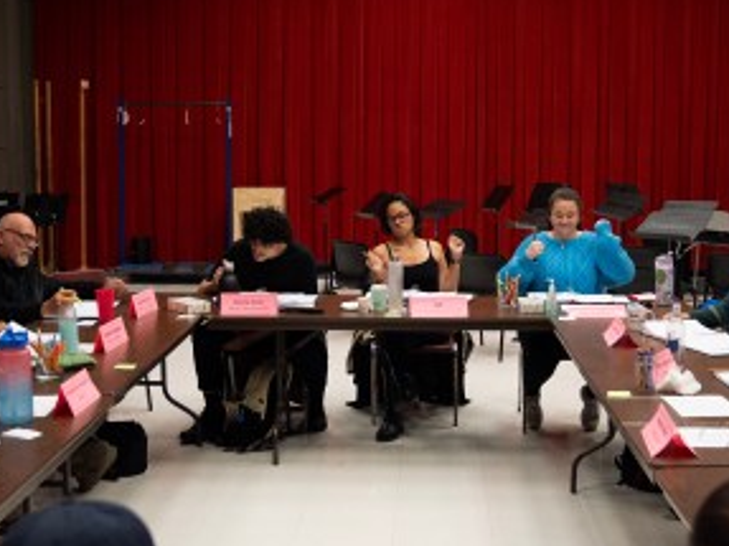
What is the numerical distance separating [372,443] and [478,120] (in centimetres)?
632

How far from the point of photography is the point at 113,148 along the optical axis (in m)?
11.9

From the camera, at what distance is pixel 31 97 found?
472 inches

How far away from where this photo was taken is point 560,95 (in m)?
11.7

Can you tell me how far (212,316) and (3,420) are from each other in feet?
6.97

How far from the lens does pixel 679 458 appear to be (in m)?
3.15

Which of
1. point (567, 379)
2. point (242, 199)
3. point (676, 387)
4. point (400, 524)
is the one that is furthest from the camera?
point (242, 199)

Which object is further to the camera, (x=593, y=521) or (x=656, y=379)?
(x=593, y=521)

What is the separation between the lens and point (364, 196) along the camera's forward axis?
11868 mm

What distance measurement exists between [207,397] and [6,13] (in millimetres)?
6965

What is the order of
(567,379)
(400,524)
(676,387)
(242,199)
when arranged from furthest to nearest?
(242,199) > (567,379) > (400,524) > (676,387)

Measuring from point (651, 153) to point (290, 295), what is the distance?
6.51m

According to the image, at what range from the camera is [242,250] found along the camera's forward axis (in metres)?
6.38

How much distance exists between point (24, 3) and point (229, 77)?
6.80 ft

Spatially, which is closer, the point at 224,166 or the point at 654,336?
the point at 654,336

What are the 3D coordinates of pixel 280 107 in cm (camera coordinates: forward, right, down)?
(1182, -79, -156)

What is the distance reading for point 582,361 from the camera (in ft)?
15.1

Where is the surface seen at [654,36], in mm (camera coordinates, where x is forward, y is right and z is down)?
(11567, 2712, -2213)

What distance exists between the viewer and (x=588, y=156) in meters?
11.7

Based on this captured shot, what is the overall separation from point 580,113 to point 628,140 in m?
0.53

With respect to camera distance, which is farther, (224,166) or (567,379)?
(224,166)

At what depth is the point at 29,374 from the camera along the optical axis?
362 cm

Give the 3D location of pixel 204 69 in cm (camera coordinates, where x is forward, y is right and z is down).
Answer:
(1181, -150, -191)
